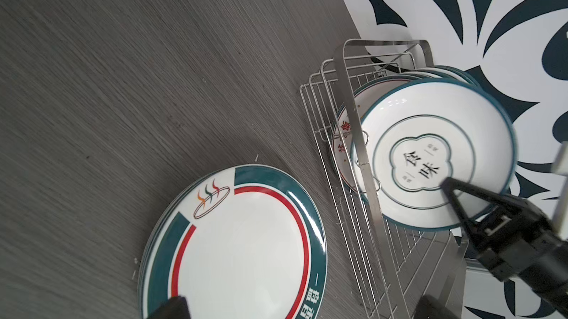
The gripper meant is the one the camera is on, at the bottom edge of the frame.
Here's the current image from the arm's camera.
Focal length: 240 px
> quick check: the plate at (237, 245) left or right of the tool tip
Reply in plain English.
Left, no doubt.
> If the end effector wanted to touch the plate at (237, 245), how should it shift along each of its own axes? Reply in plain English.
The gripper should go 6.3 cm left, 8.7 cm down and 13.3 cm forward.
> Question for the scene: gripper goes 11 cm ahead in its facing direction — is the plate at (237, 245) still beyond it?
yep
